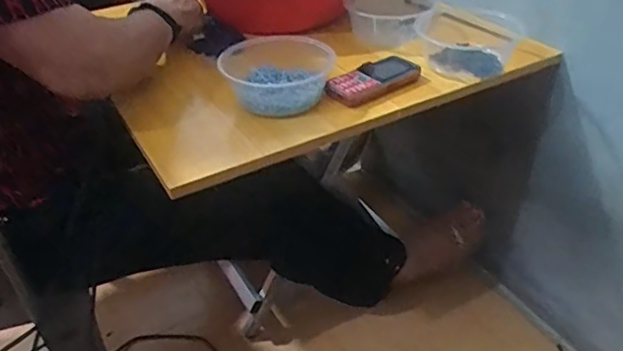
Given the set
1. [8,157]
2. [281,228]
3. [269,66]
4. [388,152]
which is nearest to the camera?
[8,157]

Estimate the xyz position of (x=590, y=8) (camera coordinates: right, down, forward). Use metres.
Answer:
(0.363, -0.216, 0.728)

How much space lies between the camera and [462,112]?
1.211 meters

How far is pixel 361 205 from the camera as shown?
971 mm

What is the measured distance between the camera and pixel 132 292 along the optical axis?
1113mm

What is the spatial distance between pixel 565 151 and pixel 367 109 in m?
0.350

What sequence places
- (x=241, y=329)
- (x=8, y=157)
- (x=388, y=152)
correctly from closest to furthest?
(x=8, y=157)
(x=241, y=329)
(x=388, y=152)

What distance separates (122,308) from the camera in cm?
109.4

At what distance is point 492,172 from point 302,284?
1.564 feet

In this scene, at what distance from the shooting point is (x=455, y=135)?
1.233 m

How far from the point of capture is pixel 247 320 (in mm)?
1006

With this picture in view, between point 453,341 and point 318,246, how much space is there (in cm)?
27.9

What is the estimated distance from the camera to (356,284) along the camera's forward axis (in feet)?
3.273

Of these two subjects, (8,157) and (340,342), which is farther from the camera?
(340,342)

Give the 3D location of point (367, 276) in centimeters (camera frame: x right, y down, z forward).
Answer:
(9.9, 17.9, 99.4)

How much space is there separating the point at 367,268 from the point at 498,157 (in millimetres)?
371

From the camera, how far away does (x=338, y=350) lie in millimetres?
961

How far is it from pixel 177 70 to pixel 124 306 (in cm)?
51.9

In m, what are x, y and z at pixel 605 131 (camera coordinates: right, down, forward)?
(0.400, -0.060, 0.762)

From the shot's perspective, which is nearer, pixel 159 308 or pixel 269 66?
pixel 269 66

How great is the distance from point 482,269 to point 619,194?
1.137 ft

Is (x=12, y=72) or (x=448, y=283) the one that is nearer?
(x=12, y=72)

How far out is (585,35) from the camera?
2.445 feet
